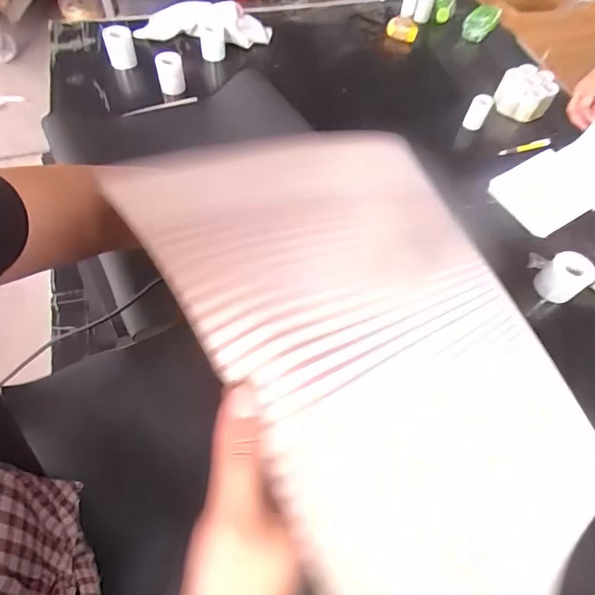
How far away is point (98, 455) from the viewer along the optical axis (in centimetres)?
54.5

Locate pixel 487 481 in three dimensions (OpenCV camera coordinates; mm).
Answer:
(170, 165, 360)

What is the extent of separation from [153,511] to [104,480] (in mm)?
78

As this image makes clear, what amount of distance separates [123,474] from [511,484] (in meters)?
0.470

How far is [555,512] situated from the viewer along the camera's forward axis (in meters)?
0.384

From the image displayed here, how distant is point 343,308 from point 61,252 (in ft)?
0.848

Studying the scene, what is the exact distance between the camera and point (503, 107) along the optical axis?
0.957m

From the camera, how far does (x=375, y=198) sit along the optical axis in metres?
0.368

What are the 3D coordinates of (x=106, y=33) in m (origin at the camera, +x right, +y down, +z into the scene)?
(-0.433, -0.596, 0.909)

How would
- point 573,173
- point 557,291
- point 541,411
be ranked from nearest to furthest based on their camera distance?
point 541,411 < point 557,291 < point 573,173

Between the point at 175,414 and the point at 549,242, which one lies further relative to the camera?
the point at 549,242

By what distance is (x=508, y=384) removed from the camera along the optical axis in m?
0.408

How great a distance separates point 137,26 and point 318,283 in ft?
3.493

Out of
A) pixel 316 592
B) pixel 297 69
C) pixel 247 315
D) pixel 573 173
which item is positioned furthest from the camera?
pixel 297 69

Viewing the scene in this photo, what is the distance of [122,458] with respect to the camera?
547 millimetres

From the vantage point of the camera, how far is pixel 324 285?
0.382m

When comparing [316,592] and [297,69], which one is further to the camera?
[297,69]

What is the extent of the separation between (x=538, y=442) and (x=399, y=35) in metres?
1.072

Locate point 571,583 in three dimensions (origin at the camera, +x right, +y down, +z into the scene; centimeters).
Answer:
(37.2, 38.9, 54.5)

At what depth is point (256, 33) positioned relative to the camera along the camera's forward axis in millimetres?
1024

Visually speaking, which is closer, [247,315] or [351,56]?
[247,315]

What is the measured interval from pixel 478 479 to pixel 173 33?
1204 mm

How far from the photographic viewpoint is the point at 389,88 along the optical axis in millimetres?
1087
